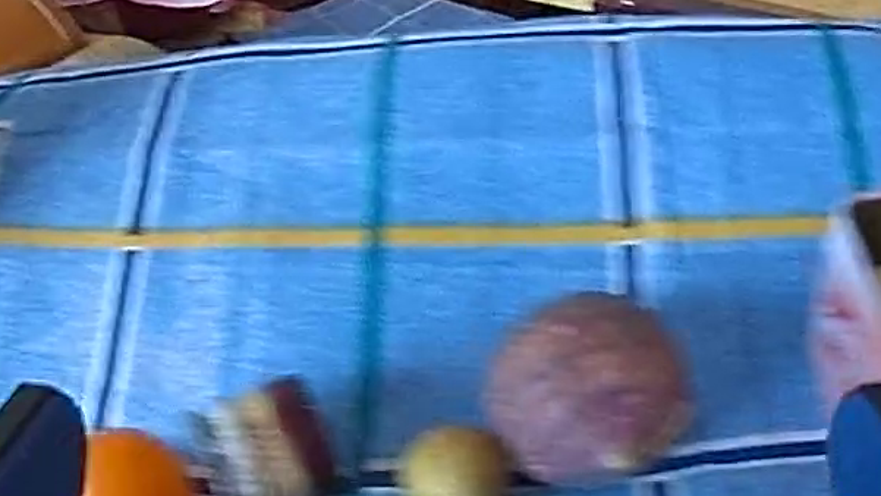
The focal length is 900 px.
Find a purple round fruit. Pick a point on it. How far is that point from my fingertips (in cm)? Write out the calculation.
Where the fingertips would meet: at (450, 368), depth: about 13.1 cm
Purple round fruit: at (590, 392), depth: about 19.6 cm
Ahead = object depth - fingertip depth = 19.6 - 13.1 = 6.5 cm
Right of the fingertips: about 3.2 cm
Down from the fingertips: about 2.3 cm
Straight-line distance = sqrt(ahead^2 + right^2 + down^2) = sqrt(6.5^2 + 3.2^2 + 2.3^2) = 7.6 cm
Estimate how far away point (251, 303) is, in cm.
26.1
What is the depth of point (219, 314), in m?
0.26
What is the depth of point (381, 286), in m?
0.27
